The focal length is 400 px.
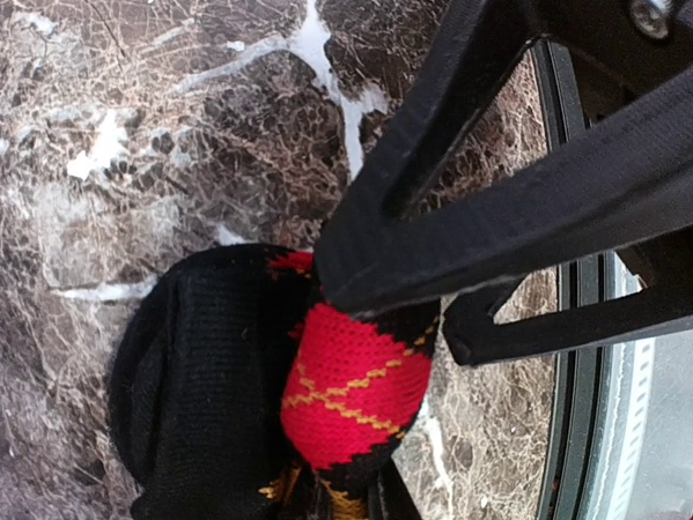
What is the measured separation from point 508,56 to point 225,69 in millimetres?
76

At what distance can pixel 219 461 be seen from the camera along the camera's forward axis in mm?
76

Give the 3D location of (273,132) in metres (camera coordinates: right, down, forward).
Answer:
(-0.020, -0.035, 0.105)

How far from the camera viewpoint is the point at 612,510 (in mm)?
197

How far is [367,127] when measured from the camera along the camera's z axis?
0.386 feet

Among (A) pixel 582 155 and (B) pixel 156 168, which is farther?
(B) pixel 156 168

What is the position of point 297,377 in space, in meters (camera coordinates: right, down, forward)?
(-0.009, 0.023, 0.075)

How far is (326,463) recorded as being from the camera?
0.238 ft

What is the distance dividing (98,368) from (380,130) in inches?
4.14

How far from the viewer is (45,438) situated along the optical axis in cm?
7.4

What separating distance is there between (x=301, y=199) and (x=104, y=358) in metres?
0.067

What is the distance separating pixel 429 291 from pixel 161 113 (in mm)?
81

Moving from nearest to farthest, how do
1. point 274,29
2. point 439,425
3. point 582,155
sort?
1. point 582,155
2. point 274,29
3. point 439,425

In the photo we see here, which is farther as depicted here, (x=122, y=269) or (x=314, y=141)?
(x=314, y=141)

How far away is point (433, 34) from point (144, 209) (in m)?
0.119

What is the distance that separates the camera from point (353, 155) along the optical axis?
0.379ft

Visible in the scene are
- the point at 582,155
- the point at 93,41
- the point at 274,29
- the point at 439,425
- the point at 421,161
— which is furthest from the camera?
the point at 439,425

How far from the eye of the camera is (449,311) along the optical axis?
110 mm

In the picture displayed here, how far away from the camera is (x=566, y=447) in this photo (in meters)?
0.168

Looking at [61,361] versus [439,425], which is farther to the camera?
[439,425]

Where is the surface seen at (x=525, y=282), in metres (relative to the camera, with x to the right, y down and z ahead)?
(0.072, 0.009, 0.149)

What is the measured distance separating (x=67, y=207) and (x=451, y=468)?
5.90 inches

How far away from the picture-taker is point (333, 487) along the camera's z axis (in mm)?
72
